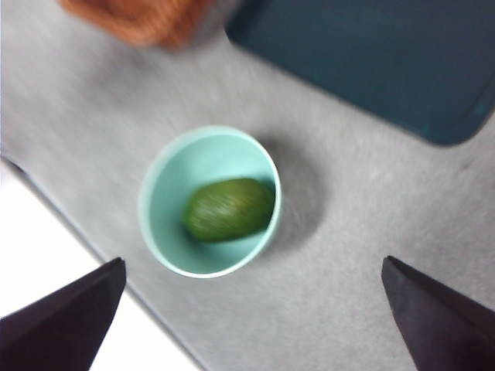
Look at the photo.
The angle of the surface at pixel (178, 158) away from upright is 26°.
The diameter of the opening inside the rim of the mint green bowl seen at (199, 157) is 10.8cm.
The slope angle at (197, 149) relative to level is 69°.
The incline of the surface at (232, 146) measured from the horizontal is 72°.
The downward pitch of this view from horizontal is 64°.
